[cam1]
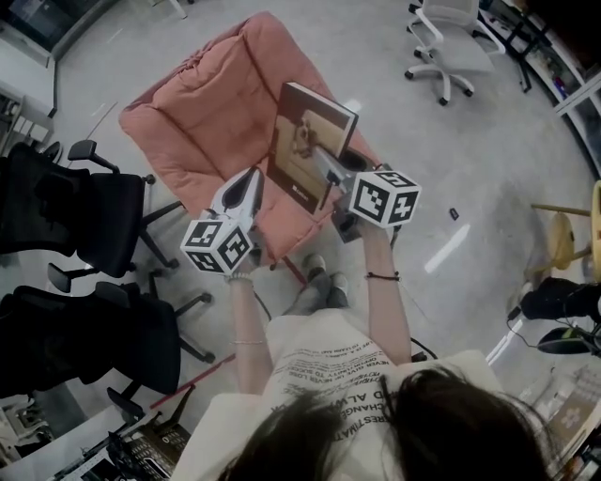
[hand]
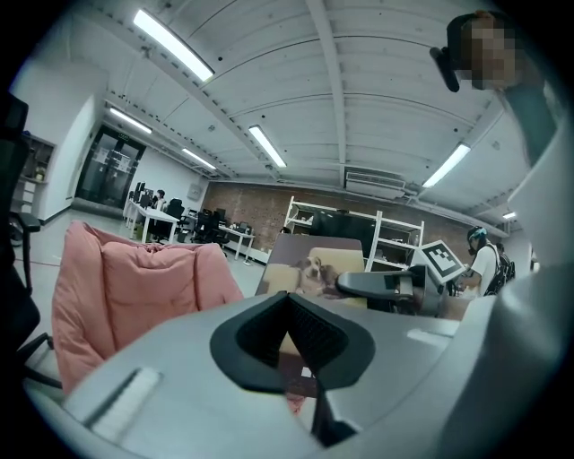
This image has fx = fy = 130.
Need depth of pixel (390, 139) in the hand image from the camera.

1.74 m

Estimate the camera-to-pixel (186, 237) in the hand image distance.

4.06 m

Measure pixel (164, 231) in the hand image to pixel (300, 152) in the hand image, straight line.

3.65 m

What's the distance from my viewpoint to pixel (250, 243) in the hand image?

4.27 m

